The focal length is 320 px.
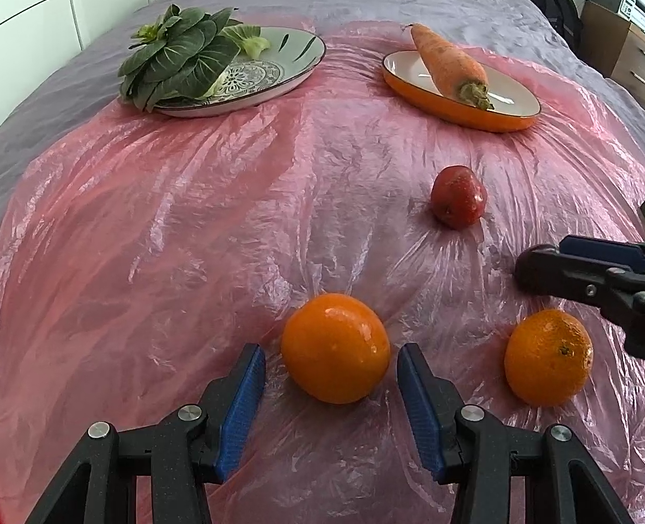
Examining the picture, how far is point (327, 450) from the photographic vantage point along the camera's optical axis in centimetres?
10.2

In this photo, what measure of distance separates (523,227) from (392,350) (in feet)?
0.38

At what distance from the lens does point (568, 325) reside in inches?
4.19

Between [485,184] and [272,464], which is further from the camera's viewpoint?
[485,184]

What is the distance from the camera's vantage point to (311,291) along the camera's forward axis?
13.5 cm

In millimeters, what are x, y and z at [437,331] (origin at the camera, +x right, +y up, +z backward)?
(50, -30, -131)

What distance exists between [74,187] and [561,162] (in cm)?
36.5

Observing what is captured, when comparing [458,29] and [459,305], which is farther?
[458,29]

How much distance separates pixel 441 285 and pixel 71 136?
0.898 ft

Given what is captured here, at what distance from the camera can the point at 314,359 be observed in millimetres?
103

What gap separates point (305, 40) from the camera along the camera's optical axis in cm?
29.4

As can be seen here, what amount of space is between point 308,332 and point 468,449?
6.3 cm

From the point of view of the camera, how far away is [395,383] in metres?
0.12

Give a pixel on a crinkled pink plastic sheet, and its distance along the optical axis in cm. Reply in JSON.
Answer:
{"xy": [171, 240], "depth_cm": 14.0}

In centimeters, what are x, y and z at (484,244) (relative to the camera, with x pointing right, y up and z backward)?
(8.8, 1.0, -15.7)

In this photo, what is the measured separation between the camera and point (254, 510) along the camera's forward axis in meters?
0.09

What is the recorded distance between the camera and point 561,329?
4.18 inches

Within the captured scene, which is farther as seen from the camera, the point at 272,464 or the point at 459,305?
the point at 459,305
